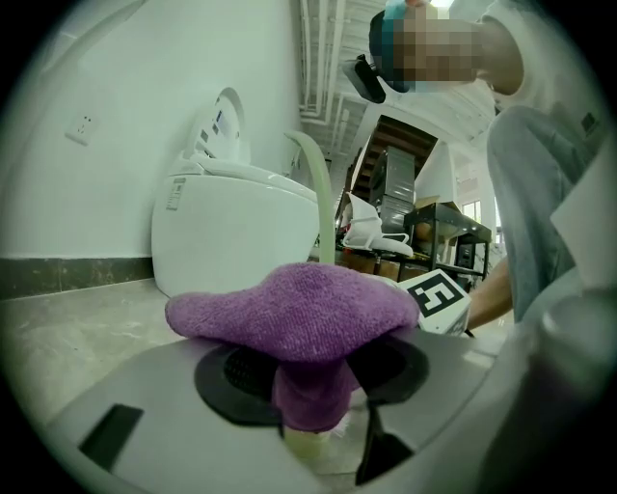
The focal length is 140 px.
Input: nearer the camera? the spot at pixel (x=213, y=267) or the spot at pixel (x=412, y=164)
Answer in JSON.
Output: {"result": "spot at pixel (x=213, y=267)"}
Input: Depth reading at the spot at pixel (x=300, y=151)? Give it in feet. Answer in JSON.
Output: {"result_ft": 9.4}
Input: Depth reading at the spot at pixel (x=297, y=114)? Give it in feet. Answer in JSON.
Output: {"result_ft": 6.3}
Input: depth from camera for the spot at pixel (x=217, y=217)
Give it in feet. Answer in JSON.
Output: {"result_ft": 1.2}
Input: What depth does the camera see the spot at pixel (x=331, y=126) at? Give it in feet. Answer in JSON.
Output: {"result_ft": 7.7}
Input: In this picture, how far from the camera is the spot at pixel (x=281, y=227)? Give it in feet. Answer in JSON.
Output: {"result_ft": 1.3}
